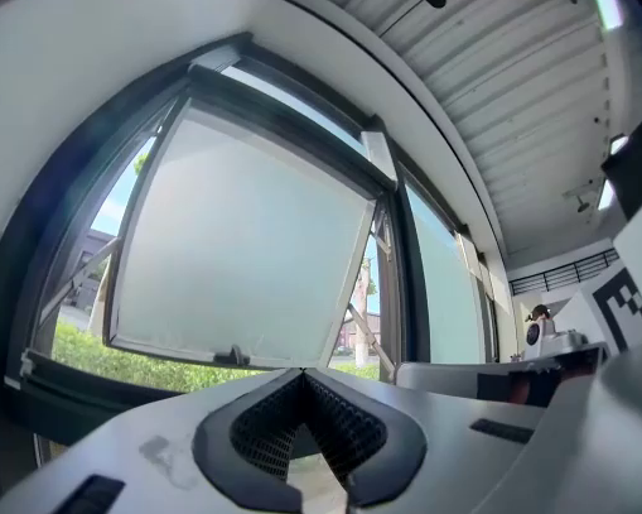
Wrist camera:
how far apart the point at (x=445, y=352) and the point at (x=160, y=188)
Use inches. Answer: 60.4 in
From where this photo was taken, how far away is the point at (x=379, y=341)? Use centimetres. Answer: 61.4 cm
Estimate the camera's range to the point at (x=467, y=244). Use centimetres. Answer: 193.1 cm
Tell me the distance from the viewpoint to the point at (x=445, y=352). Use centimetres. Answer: 96.7 cm
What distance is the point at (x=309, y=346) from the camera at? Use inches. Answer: 28.2 in
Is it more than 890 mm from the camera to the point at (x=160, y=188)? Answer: Nope
